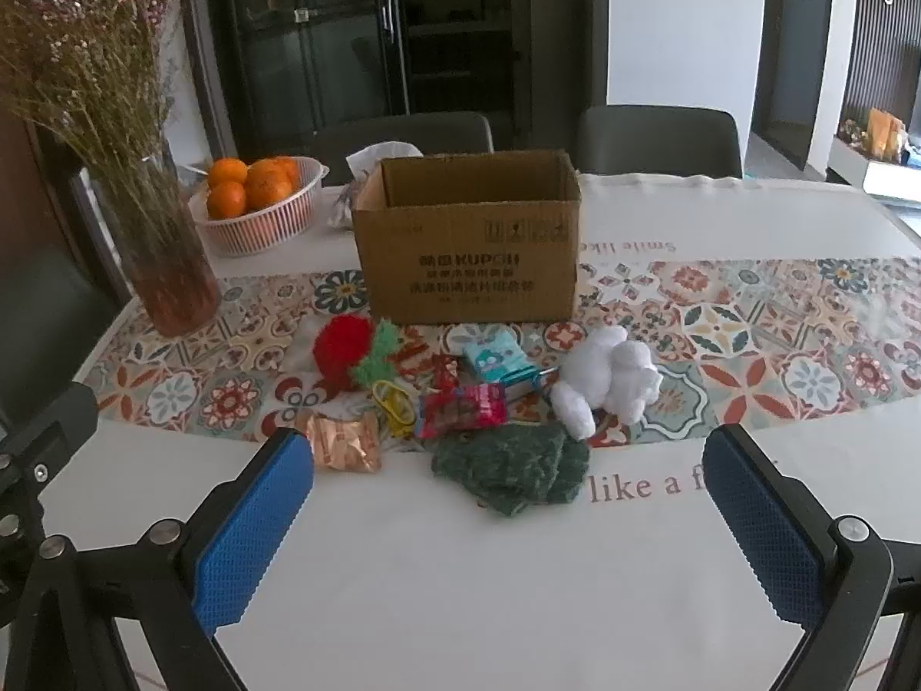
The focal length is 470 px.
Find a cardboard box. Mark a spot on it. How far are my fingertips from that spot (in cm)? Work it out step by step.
Where the fingertips would meet: pixel (509, 423), depth ≈ 12.9 cm
Cardboard box: pixel (469, 239), depth ≈ 47.0 cm
Forward = object depth - fingertip depth = 47.0 - 12.9 = 34.1 cm
Right of the fingertips ≈ -3.8 cm
Down from the fingertips ≈ -8.9 cm
Total distance = sqrt(forward^2 + right^2 + down^2) = sqrt(34.1^2 + (-3.8)^2 + (-8.9)^2) = 35.4 cm
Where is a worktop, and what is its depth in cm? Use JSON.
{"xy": [500, 609], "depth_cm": 29.2}
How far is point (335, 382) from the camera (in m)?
0.458
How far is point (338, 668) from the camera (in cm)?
24.8
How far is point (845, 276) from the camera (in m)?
0.592
